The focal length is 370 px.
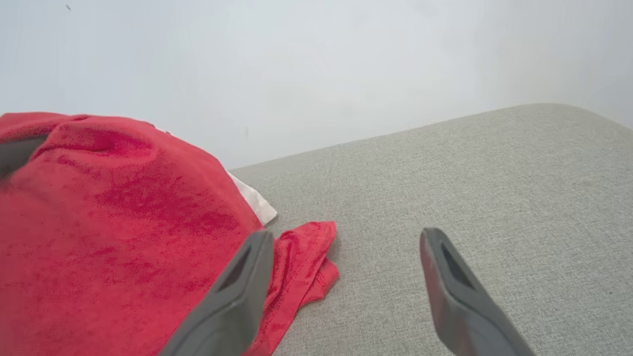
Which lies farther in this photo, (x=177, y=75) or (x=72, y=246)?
(x=177, y=75)

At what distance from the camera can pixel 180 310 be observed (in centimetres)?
21.4

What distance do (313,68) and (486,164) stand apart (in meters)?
0.364

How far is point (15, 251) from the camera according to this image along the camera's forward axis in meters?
0.201

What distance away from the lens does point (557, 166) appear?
1.074 feet

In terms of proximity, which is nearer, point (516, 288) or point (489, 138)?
point (516, 288)

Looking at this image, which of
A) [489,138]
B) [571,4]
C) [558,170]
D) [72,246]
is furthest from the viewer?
[571,4]

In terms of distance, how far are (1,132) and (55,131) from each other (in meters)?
0.024

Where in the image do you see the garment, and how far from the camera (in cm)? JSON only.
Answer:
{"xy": [105, 233], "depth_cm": 21.1}

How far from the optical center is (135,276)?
0.702 feet

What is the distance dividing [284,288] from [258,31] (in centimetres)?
47.3

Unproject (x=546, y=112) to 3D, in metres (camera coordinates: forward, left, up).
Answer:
(0.465, -0.303, 0.089)

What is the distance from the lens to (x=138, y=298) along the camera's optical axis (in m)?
0.212

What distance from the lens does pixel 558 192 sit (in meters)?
0.293

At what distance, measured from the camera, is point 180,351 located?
7.0 centimetres

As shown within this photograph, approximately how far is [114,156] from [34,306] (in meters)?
0.089

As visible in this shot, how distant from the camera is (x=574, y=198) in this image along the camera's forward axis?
0.280 m

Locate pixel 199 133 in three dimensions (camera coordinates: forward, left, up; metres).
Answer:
(0.681, 0.200, 0.075)
